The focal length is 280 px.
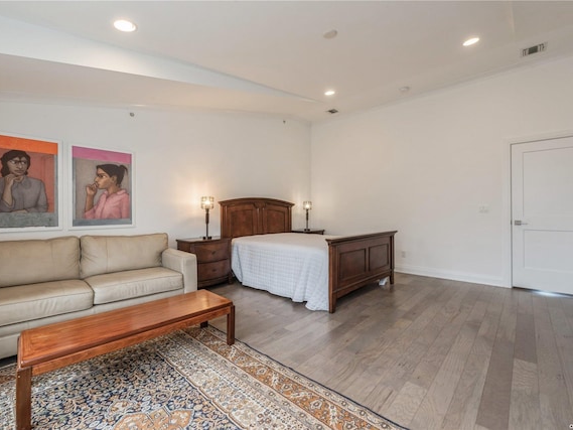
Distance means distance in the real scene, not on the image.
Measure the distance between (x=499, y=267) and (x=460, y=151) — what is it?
5.93ft

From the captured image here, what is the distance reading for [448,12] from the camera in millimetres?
2546

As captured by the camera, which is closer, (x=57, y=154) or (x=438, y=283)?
(x=57, y=154)

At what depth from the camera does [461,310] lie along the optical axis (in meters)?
3.10

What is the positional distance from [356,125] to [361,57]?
226cm

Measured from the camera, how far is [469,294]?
12.0 ft

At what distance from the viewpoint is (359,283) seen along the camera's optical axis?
137 inches

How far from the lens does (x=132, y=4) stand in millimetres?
2206

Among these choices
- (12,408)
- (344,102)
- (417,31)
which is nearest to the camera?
(12,408)

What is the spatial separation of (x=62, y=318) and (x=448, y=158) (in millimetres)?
5273

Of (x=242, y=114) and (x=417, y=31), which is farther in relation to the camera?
(x=242, y=114)

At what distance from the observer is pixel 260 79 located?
12.1 ft

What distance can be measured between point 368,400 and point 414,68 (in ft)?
12.5

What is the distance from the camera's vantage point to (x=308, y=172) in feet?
20.7

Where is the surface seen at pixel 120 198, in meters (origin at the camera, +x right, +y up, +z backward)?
(-2.21, 0.21, -3.62)

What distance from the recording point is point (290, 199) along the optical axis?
232 inches

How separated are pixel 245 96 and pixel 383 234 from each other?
2768 mm

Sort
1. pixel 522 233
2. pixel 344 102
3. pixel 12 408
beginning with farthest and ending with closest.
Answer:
pixel 344 102 > pixel 522 233 > pixel 12 408

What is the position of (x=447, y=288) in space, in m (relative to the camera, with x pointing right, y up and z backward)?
(2.28, -1.04, -3.94)

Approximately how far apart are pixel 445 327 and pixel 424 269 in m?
2.18

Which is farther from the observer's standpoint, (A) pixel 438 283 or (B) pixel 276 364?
(A) pixel 438 283

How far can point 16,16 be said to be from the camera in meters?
2.24

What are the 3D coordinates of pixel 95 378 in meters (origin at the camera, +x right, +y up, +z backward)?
(-1.33, -1.13, -1.89)
